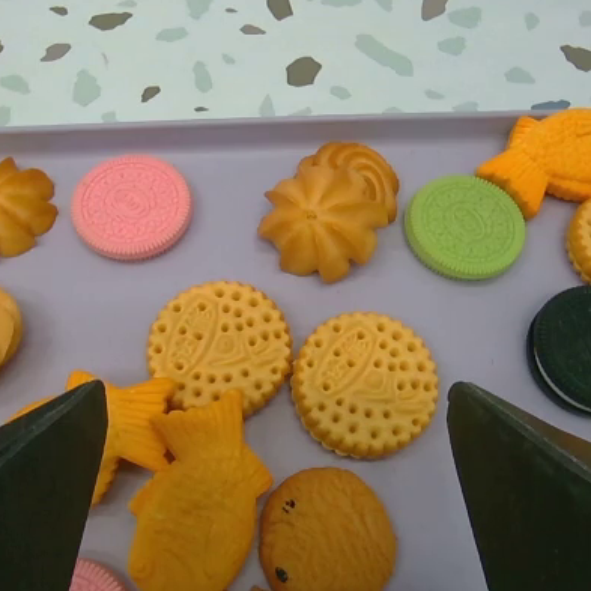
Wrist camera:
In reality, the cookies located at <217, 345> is 4.6 cm wide.
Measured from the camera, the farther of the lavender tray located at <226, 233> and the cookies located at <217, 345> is the lavender tray.
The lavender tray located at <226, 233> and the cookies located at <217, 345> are 5.1 cm apart.
